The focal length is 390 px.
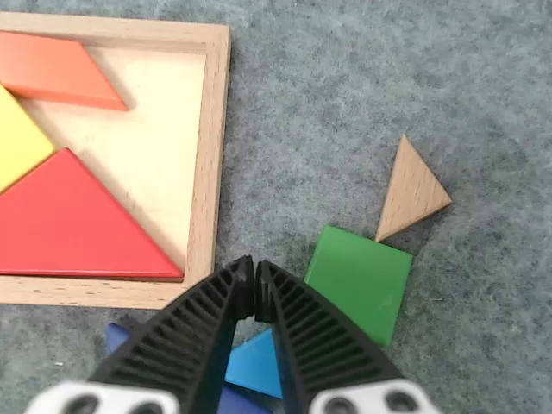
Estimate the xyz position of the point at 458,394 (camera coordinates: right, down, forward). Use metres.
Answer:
(0.070, 0.072, 0.147)

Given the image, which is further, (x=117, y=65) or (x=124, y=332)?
(x=117, y=65)

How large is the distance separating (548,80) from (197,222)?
0.171 meters

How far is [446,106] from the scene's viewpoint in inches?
6.97

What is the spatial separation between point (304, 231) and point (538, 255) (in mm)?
95

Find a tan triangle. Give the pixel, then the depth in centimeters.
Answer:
(413, 191), 16.1 centimeters

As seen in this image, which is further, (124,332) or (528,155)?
(528,155)

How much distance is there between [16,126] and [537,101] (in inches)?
8.77

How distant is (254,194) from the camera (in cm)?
16.6

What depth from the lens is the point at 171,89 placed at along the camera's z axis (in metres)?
0.173

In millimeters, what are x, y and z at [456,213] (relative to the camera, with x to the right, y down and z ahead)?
(77, 4, 164)

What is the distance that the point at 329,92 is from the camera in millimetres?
179

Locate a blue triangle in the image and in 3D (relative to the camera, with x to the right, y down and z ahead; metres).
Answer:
[257, 365], at (-0.005, 0.057, 0.137)

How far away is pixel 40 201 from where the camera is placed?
149 mm

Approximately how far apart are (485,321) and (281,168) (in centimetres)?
10.1

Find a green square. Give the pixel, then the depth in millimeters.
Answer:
(361, 279), 146 millimeters

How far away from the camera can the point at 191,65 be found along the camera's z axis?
17.7 centimetres

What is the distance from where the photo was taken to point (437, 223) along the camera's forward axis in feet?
0.536

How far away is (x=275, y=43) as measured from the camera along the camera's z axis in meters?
0.185
